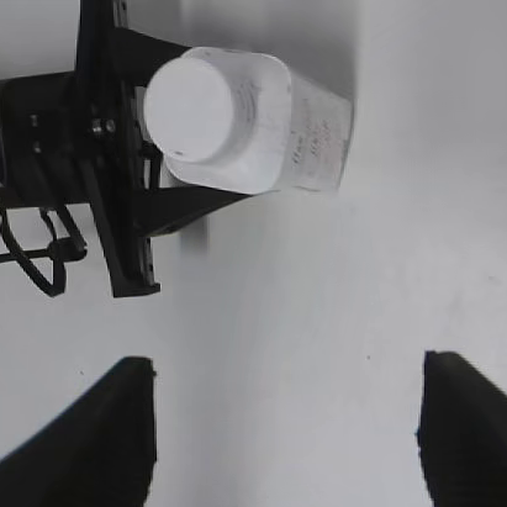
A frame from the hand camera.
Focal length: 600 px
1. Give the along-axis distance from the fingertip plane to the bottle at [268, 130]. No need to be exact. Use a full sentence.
The approach-axis offset between the TCP and the bottle at [268, 130] is 6 in.
